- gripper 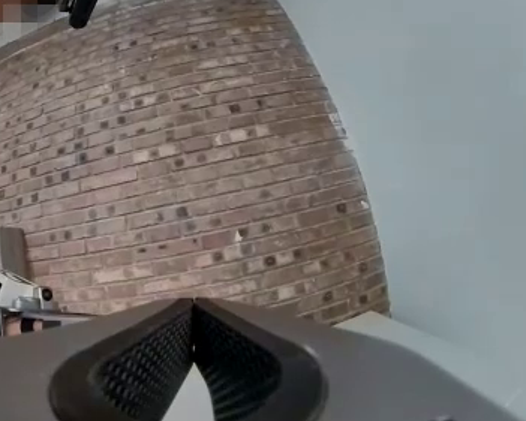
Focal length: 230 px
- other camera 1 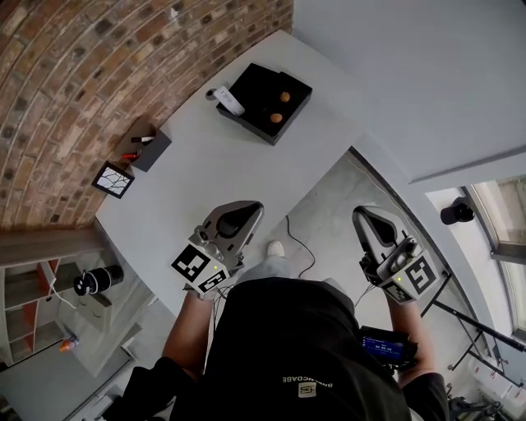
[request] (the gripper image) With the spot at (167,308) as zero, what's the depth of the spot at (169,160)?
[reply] About 65.0 centimeters.
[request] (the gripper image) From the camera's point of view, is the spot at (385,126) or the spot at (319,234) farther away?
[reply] The spot at (319,234).
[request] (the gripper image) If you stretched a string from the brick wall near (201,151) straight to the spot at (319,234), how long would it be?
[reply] About 51.5 centimeters.
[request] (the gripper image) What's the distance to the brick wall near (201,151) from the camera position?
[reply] About 77.3 centimeters.
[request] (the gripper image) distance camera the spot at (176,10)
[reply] About 82.2 centimeters.
